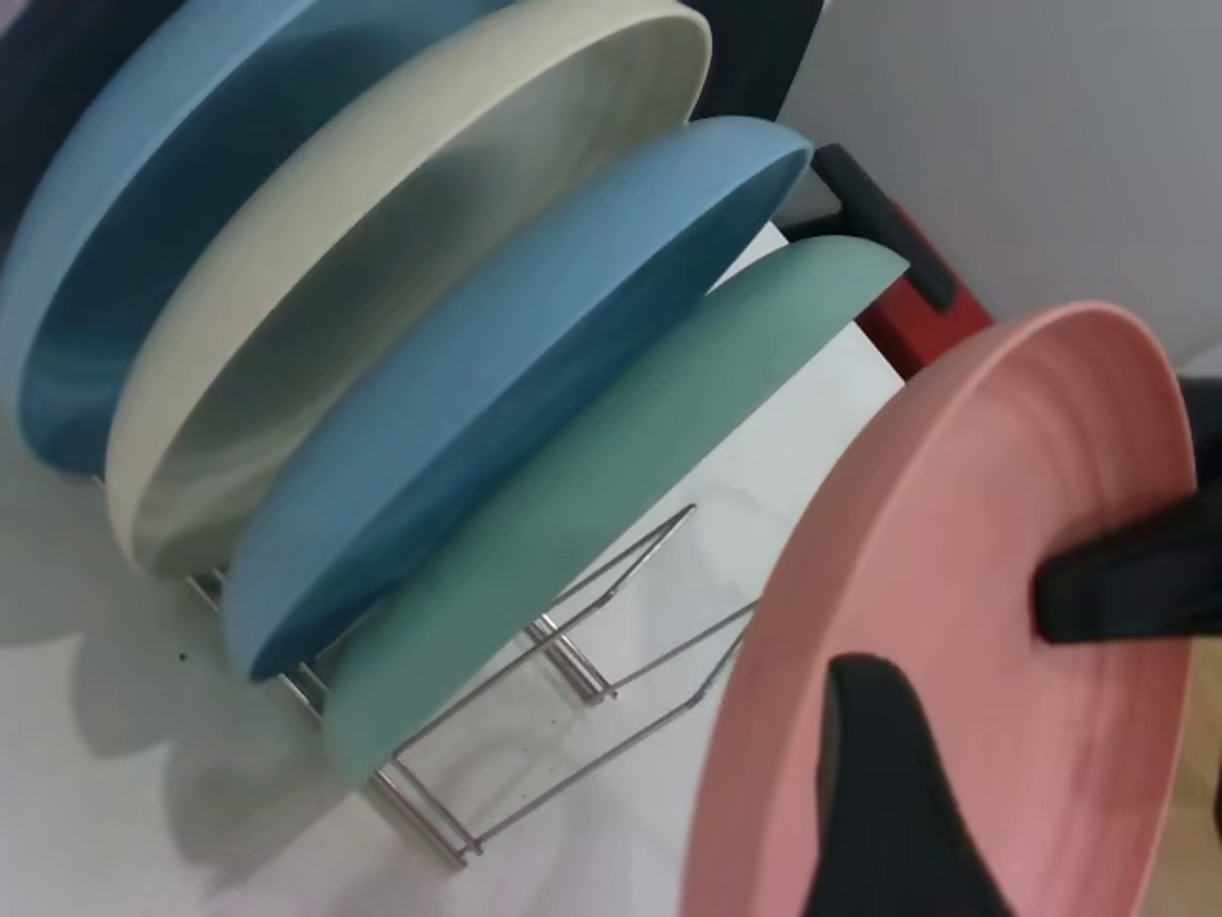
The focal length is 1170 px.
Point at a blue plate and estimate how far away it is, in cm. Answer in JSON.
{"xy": [613, 266], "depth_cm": 23.8}
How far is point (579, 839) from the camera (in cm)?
40.6
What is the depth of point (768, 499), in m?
0.587
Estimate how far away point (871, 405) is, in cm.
70.4
